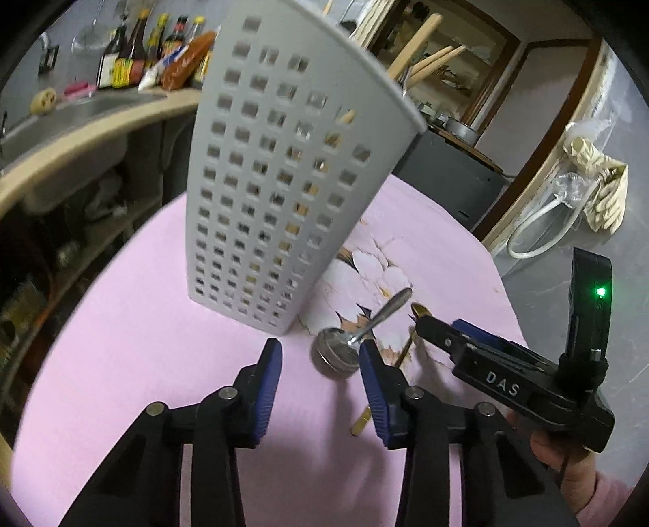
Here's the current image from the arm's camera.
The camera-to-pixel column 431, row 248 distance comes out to 12.2 inches.
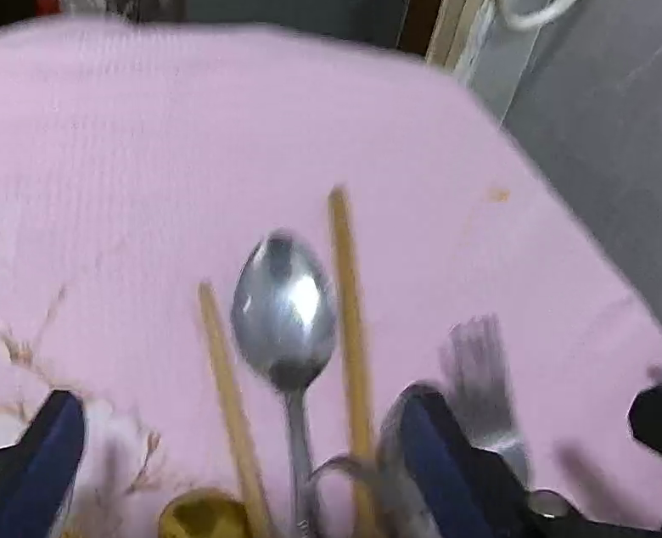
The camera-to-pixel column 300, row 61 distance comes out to 12.2 inches.
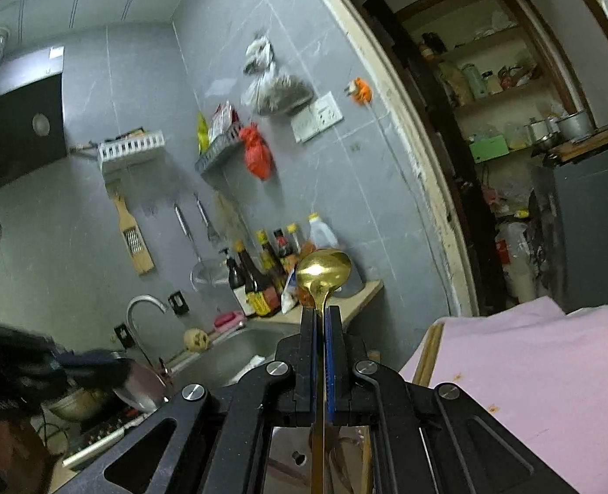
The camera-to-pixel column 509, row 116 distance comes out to 47.8 inches.
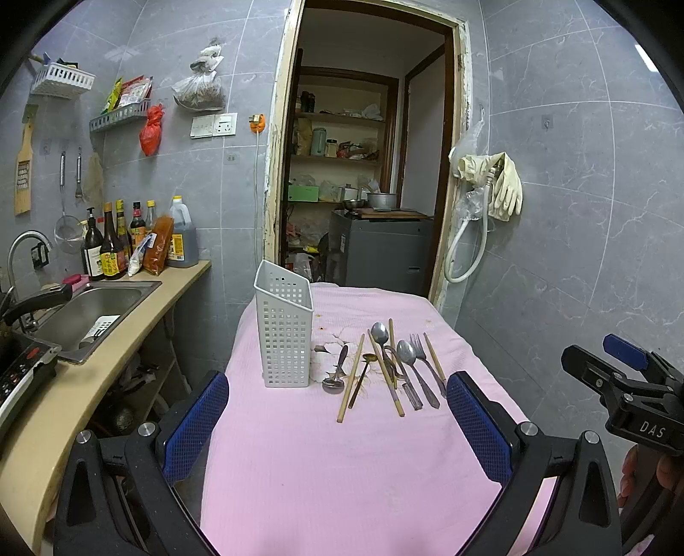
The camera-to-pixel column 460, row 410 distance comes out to 3.6 inches.
